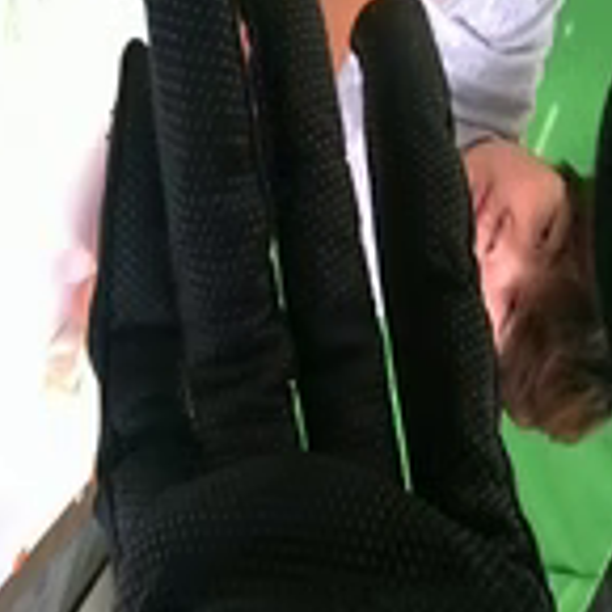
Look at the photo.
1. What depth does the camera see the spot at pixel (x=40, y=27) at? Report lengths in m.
0.209m
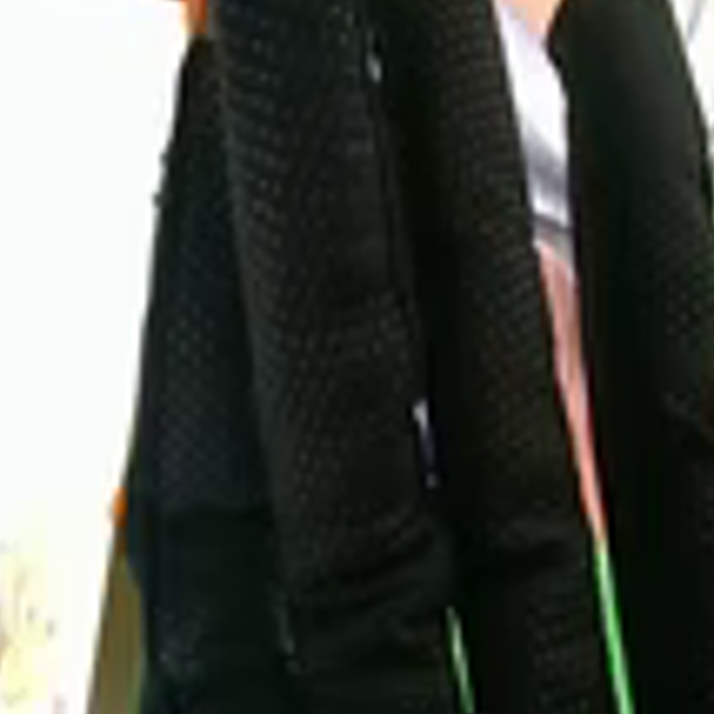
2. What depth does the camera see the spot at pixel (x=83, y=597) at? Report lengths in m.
0.405m
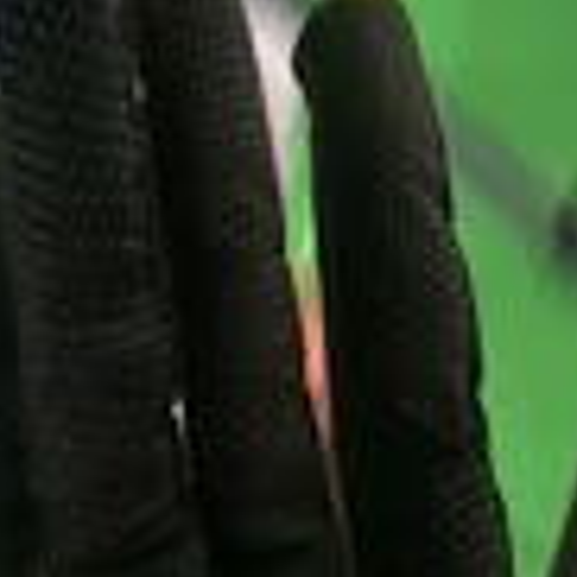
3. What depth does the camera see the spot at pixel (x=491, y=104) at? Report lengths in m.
1.571m
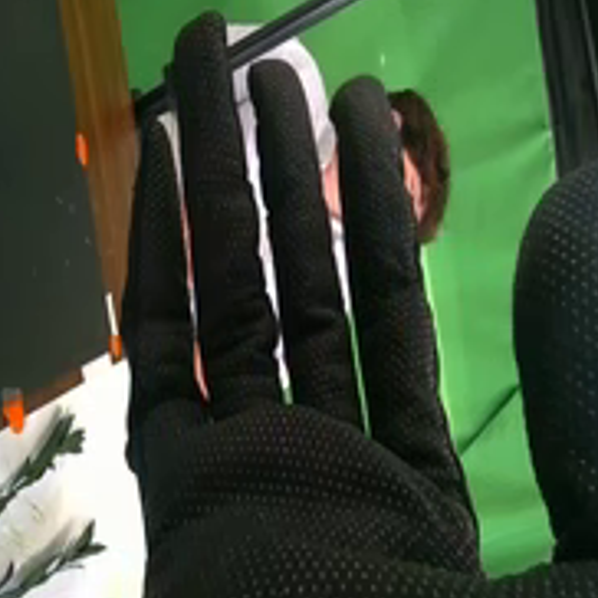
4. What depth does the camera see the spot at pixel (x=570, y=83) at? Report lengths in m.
2.844m
